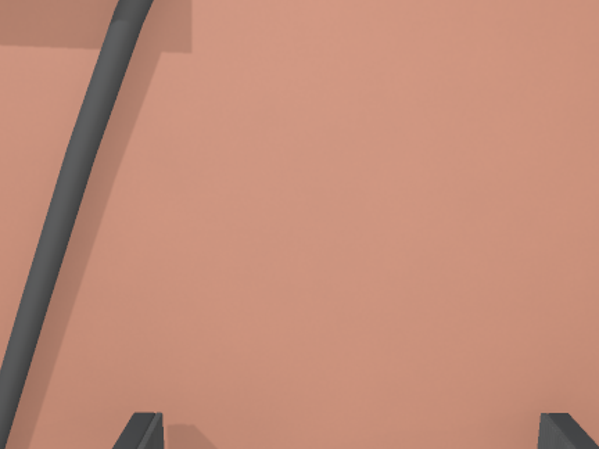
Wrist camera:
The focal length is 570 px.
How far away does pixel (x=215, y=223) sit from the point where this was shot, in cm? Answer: 11.9cm
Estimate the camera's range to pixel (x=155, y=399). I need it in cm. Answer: 12.6cm
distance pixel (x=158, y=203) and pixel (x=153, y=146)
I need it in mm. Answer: 12mm
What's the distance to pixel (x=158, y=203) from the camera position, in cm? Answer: 11.9cm
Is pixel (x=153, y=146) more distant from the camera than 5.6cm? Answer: yes
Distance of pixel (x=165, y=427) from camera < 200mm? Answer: yes
